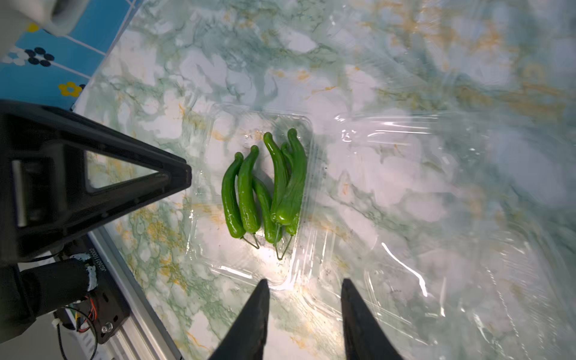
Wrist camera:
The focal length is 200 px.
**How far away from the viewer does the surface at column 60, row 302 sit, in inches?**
11.7 inches

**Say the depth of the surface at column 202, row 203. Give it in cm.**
28.0 centimetres

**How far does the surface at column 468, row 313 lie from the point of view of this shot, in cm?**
20.3 centimetres

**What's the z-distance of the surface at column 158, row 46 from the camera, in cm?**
31.9 centimetres

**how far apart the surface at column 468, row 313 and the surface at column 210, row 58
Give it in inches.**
16.8 inches

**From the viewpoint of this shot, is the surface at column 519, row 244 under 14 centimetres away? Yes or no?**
no

